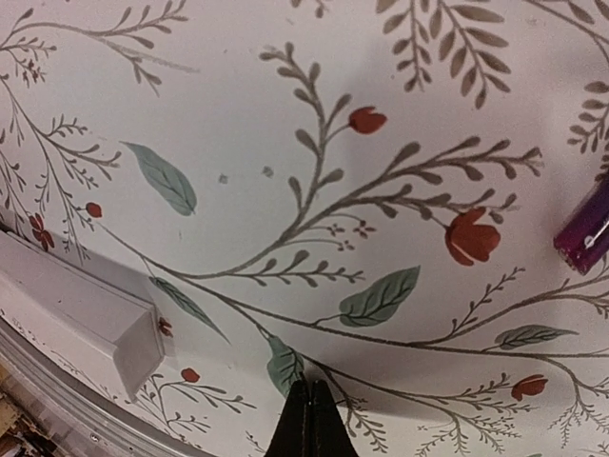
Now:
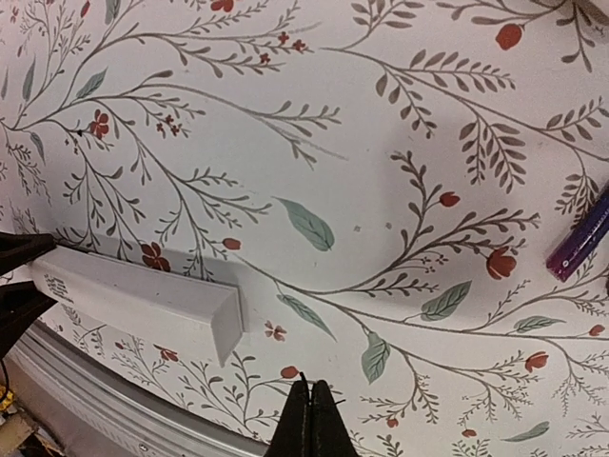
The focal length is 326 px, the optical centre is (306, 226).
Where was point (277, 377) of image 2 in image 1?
[179, 379]
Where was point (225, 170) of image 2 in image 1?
[76, 115]
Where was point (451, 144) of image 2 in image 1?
[362, 22]
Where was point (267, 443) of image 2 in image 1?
[197, 447]
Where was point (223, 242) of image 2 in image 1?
[86, 208]
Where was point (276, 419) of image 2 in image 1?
[196, 424]
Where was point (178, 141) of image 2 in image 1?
[38, 88]
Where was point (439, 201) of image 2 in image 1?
[348, 124]
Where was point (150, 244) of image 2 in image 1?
[34, 215]
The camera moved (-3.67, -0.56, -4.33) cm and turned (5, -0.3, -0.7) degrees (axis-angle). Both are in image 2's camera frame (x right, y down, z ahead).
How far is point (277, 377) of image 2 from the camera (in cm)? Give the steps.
In image 1: (179, 379)
Lens distortion: too large to triangulate
Depth by eye ≈ 15.3 cm
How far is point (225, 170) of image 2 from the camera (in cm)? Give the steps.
In image 1: (76, 115)
Lens distortion: too large to triangulate
Depth by eye ≈ 12.3 cm
